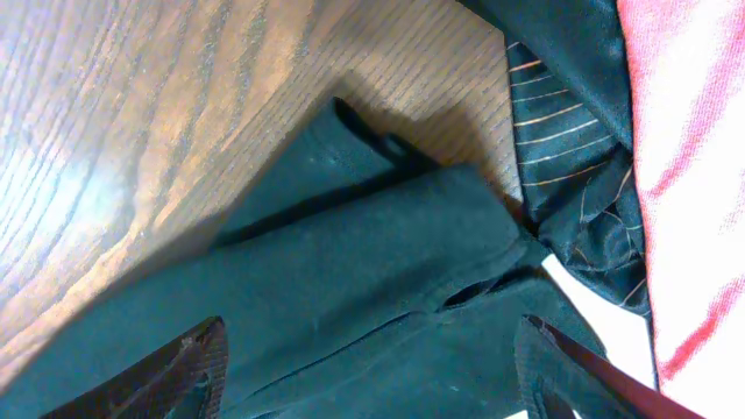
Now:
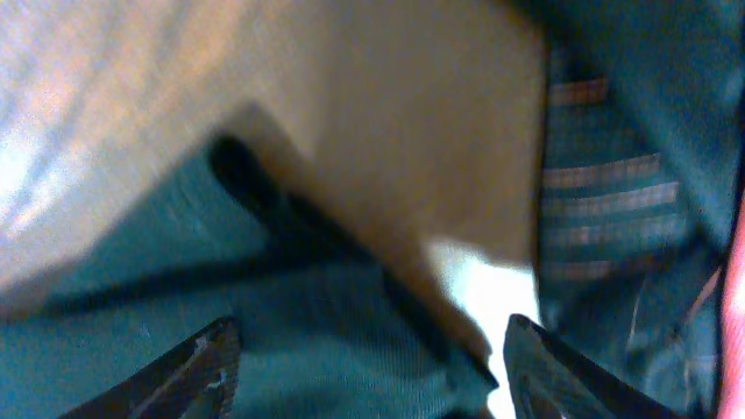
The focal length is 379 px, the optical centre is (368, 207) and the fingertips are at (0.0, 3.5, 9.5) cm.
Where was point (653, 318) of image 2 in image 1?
[594, 203]
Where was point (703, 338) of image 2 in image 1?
[631, 211]
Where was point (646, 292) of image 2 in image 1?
[589, 187]
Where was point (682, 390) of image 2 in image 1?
[627, 249]
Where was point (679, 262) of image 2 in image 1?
[606, 163]
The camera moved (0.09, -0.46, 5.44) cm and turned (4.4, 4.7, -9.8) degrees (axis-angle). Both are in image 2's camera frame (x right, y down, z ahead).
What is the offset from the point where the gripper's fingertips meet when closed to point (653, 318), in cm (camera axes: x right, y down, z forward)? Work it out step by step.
In image 1: (594, 203)
Lens distortion: small
Without the rotation = (594, 203) rotated by (-4.4, -4.7, 9.8) degrees = (550, 266)
Disparity in x = 550 - 653 = -103 px
Pixels from centre = 550 - 368 = 182 px
Depth = (focal length * move right - pixels from centre * move ahead) / disparity = (379 * 0.09 - 182 * 5.44) / (-103) = (34.11 - 990.08) / (-103) = -955.97 / (-103) = 9.3 cm
Right of the camera = (x - centre x) * depth / focal length = (653 - 368) * 9.3 / 379 = 7.0 cm
Down from the camera = (y - centre y) * depth / focal length = (318 - 207) * 9.3 / 379 = 2.7 cm
Offset = (right, down, depth) - fingertips = (7.0, 2.7, 9.3) - (0.0, 3.5, 9.5) = (7.0, -0.8, -0.2) cm
Between the fingers? no
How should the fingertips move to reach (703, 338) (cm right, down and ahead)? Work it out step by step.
In image 1: (631, 211)
Lens distortion: small
Without the rotation = (631, 211) rotated by (-4.4, -4.7, 9.8) degrees = (583, 279)
Disparity in x = 583 - 703 = -120 px
Pixels from centre = 583 - 368 = 215 px
Depth = (focal length * move right - pixels from centre * move ahead) / disparity = (379 * 0.09 - 215 * 5.44) / (-120) = (34.11 - 1169.6) / (-120) = -1135.49 / (-120) = 9.5 cm
Right of the camera = (x - centre x) * depth / focal length = (703 - 368) * 9.5 / 379 = 8.4 cm
Down from the camera = (y - centre y) * depth / focal length = (338 - 207) * 9.5 / 379 = 3.3 cm
Offset = (right, down, depth) - fingertips = (8.4, 3.3, 9.5) - (0.0, 3.5, 9.5) = (8.4, -0.2, 0.0) cm
Between the fingers? no
